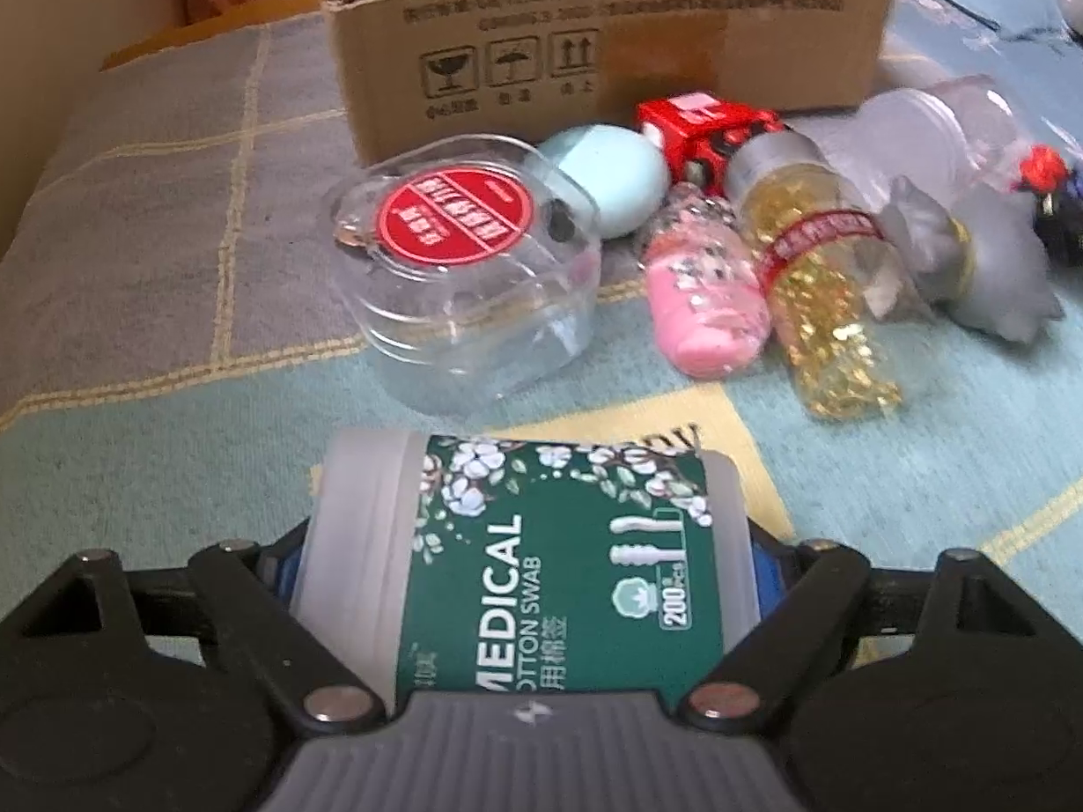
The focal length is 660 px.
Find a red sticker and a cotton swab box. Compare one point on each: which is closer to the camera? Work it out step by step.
Red sticker: at (455, 216), depth: about 18.0 cm
Cotton swab box: at (539, 557), depth: about 11.1 cm
Comparison: 11.1 < 18.0
Answer: cotton swab box
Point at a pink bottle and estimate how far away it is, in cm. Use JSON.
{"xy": [702, 291], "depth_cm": 18.3}
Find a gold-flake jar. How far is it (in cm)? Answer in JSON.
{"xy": [813, 282], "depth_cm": 17.0}
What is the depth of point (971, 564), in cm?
8.3
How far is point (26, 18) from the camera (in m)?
0.34
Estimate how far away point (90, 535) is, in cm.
15.4
